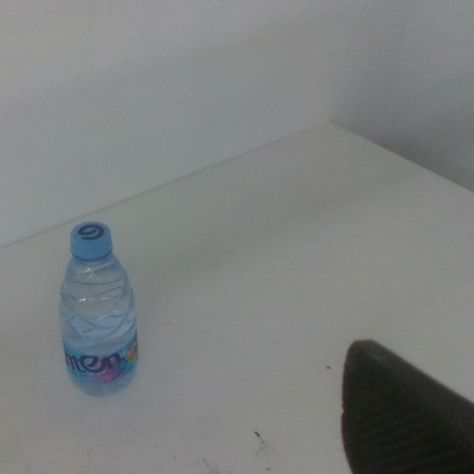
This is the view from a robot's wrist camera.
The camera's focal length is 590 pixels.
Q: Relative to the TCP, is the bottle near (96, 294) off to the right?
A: no
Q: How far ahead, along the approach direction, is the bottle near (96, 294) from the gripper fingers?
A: 310 mm.
